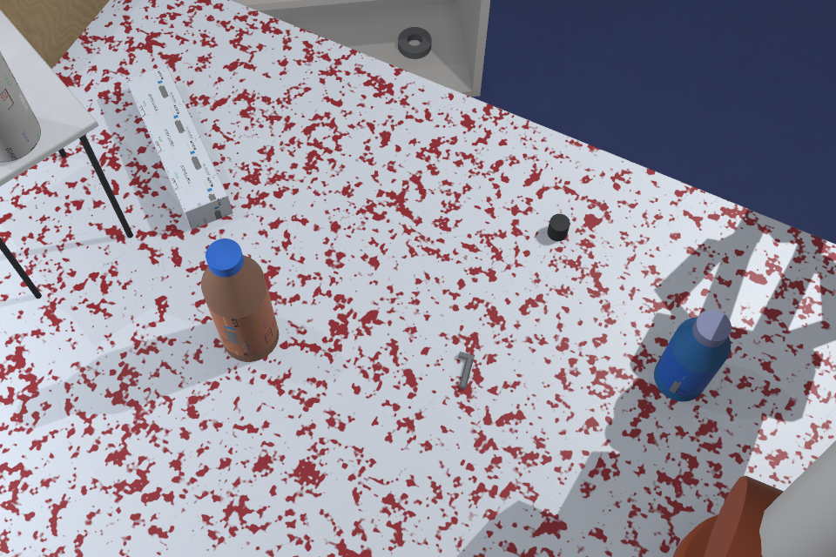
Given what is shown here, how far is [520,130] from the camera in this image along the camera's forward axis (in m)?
1.107

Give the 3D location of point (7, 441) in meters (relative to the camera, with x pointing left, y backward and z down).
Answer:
(0.381, -0.939, 0.152)

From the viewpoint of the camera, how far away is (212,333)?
0.992 m

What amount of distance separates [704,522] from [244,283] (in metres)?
0.450

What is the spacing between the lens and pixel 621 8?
2.237 m

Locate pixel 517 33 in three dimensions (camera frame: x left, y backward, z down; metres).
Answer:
(-0.217, -2.200, -0.533)

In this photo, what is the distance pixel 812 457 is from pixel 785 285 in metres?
0.179

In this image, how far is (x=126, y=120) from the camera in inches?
43.57

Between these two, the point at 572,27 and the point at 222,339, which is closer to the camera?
the point at 222,339

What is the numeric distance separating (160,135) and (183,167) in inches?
1.91

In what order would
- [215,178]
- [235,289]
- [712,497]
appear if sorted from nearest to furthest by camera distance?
1. [235,289]
2. [712,497]
3. [215,178]

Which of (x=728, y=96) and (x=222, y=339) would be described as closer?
(x=222, y=339)

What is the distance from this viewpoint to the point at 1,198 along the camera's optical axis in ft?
3.474

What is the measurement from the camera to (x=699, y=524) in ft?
2.889

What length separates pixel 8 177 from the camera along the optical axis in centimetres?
83.5

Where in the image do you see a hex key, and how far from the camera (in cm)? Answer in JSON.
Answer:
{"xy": [466, 368], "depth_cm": 97.1}

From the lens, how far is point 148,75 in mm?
1090

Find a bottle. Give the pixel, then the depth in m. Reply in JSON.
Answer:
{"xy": [693, 356], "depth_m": 0.887}

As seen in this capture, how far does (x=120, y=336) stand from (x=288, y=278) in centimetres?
17.3
